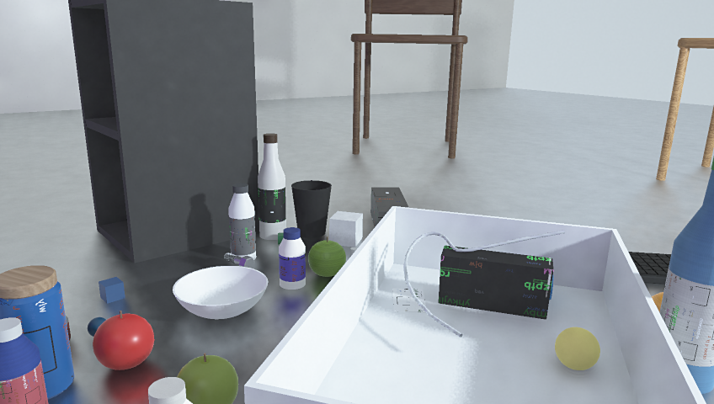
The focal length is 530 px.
Along the camera's viewing axis, the bolt at (240, 260) is 40.1 in out.
The spot at pixel (145, 200) lies at roughly 40.6 in from the camera.
The range from the camera to the cup at (311, 206) is 46.1 in.
The spot at pixel (439, 360) is at a depth of 29.0 in.
The distance between the lens and the bowl at (221, 290) is 36.0 in.
The spot at pixel (659, 294) is at a depth of 31.3 in.
The direct distance between the spot at pixel (628, 362) and the bowl at (221, 290) works out to 25.0 in.
